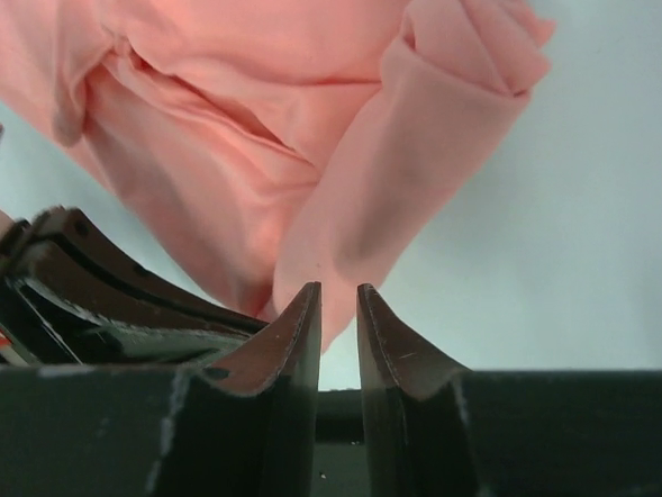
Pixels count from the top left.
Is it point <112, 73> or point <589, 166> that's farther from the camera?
Point <112, 73>
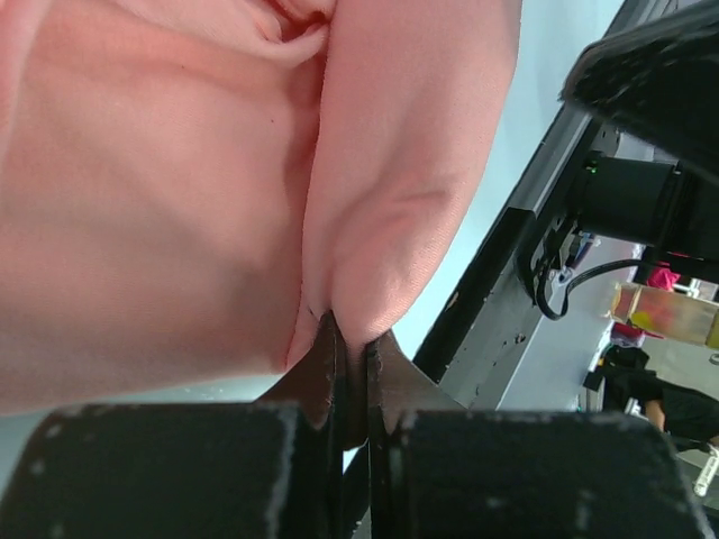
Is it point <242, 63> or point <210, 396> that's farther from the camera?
Point <210, 396>
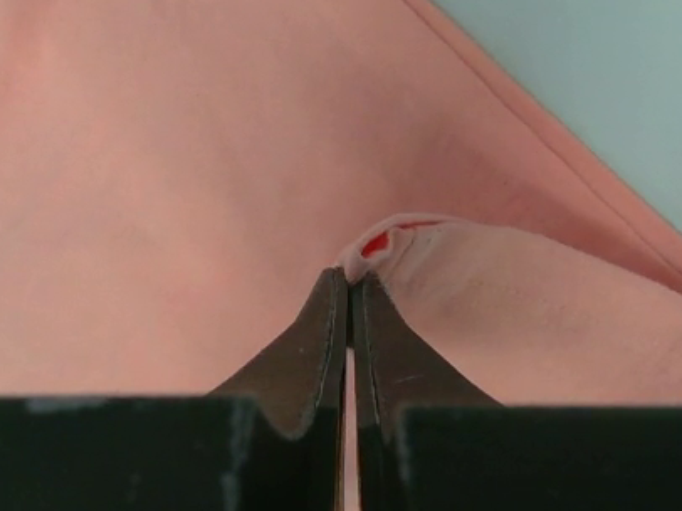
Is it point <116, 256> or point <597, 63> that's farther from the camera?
Point <116, 256>
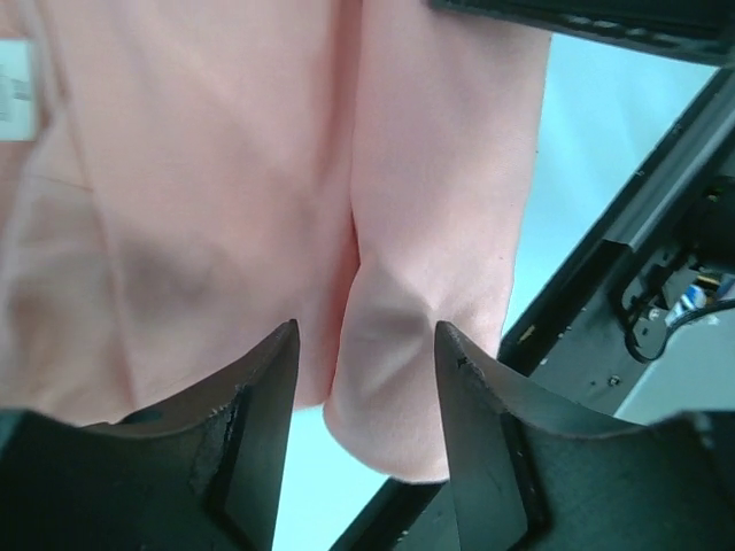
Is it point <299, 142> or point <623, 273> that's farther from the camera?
Point <623, 273>
